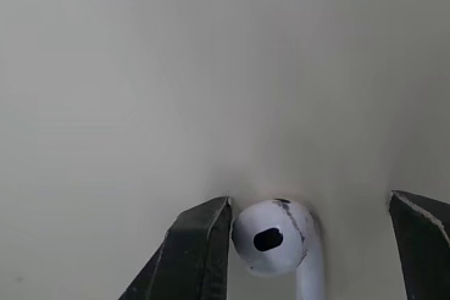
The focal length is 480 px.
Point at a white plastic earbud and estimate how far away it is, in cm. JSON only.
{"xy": [276, 237], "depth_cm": 9.9}
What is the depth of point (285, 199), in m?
0.10
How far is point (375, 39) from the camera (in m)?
0.09
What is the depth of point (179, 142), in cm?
9.9
